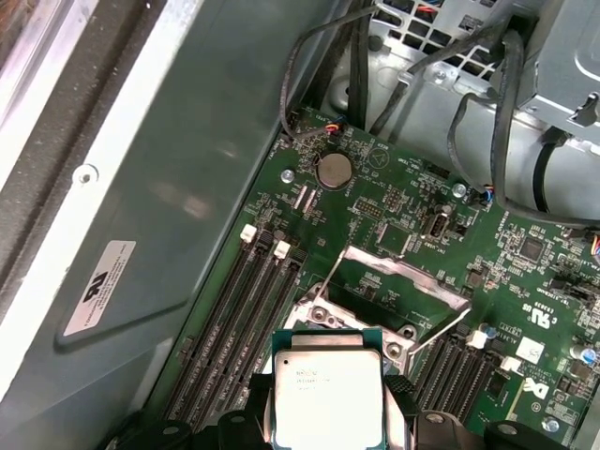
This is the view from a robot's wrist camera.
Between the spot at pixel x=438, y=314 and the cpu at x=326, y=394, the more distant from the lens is the spot at pixel x=438, y=314.
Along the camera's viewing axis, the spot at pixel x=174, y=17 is 74 millimetres out.
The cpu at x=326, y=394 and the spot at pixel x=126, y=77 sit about 112 millimetres from each other.
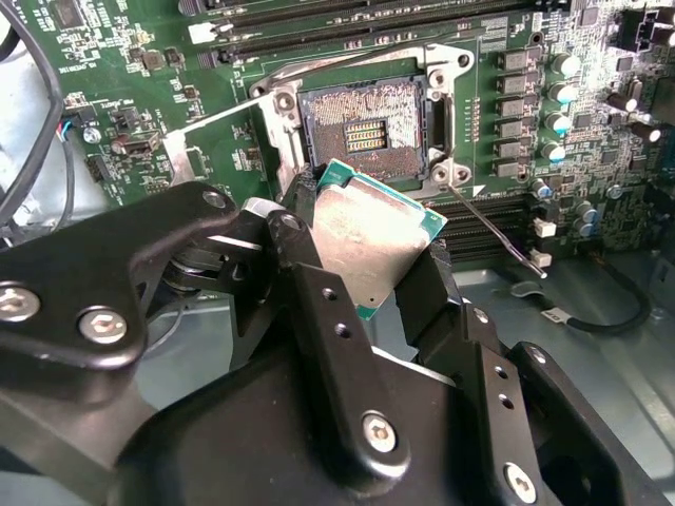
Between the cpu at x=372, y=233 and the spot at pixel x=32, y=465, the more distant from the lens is the cpu at x=372, y=233.
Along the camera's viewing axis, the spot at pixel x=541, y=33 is 181 millimetres out.
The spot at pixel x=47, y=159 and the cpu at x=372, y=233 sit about 198 millimetres from each other.
